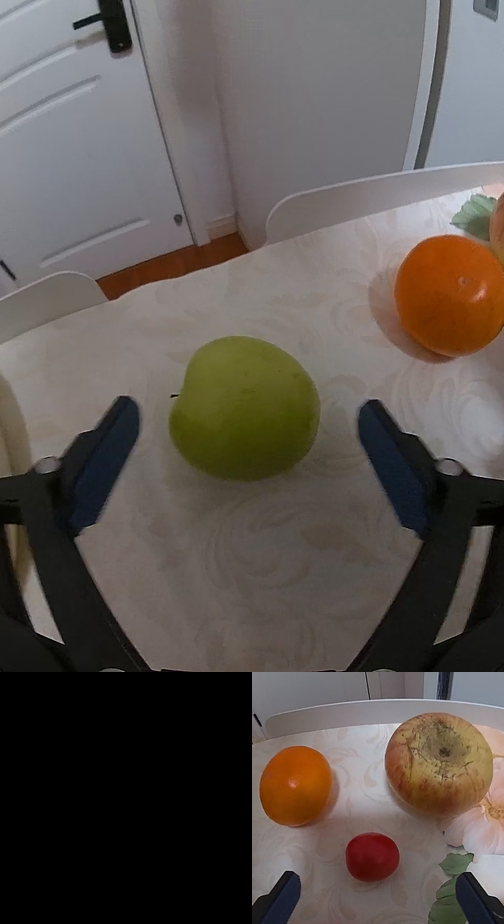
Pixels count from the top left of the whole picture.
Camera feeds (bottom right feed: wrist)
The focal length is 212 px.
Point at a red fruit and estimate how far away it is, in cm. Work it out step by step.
Position in the image: (372, 856)
Edge pixels: (345, 859), (399, 854)
Apparent span = √((399 − 345)² + (859 − 854)²) = 54 px
Real span ≈ 3.3 cm
Depth = focal length × real span ÷ apparent span = 212 × 3.3 ÷ 54 = 13.0 cm
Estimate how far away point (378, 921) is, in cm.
12.4
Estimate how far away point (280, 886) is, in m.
0.088
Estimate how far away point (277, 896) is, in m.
0.080
